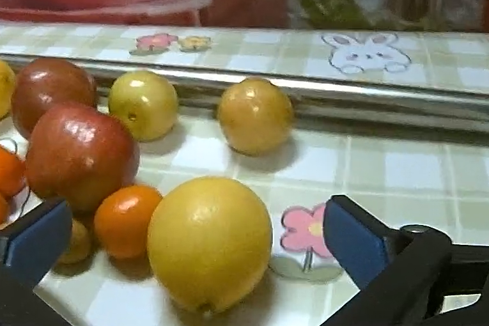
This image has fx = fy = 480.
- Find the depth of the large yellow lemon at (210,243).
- 7.2 inches
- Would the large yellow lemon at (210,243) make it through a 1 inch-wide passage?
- no
